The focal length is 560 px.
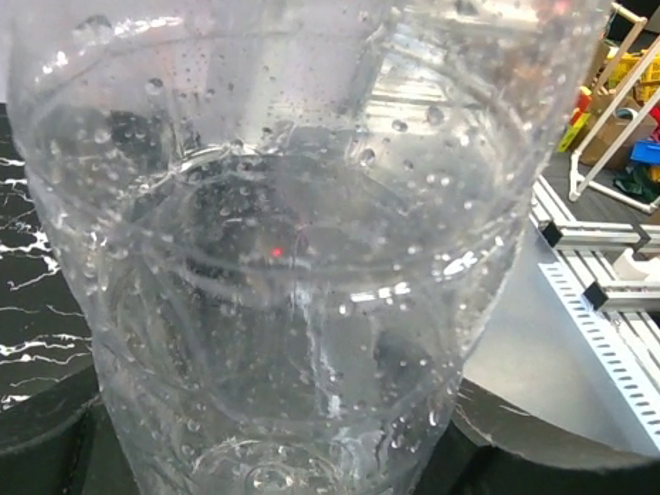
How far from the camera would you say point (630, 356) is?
0.683m

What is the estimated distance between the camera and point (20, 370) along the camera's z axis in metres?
0.445

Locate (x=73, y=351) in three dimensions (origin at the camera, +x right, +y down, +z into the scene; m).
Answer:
(-0.228, 0.092, 0.472)

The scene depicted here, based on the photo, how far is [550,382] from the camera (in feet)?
2.042

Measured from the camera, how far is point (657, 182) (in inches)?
107.06

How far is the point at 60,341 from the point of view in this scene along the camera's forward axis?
0.475m

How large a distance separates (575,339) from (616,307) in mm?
93

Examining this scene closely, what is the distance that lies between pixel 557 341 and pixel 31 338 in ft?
1.870

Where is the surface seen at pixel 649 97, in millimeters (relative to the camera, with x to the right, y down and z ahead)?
(1640, -773, 2988)

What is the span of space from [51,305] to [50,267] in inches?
1.92

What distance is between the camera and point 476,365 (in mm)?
603

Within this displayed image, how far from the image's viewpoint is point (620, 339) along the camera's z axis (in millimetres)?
699

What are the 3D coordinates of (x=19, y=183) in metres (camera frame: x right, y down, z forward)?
(-0.348, -0.072, 0.595)

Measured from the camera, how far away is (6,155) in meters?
0.621

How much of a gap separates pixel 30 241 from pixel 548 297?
612mm

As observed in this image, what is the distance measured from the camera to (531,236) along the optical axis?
31.66 inches
